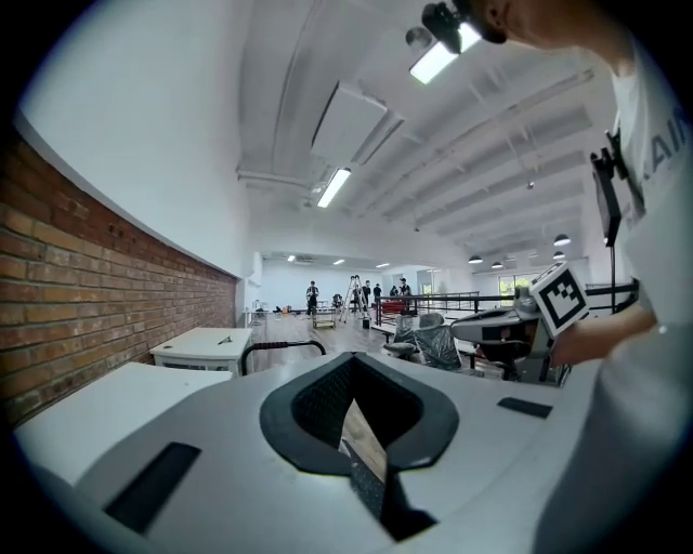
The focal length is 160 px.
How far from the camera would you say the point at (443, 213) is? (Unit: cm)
438.5 centimeters or so.
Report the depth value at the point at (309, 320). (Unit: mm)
Depth: 5673 millimeters.
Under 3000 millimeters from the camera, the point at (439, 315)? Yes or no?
yes
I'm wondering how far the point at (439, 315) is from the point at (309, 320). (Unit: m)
~4.697 meters
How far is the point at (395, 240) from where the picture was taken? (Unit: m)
About 5.130 meters.
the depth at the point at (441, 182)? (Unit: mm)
It's roughly 3225 millimeters from the lens.
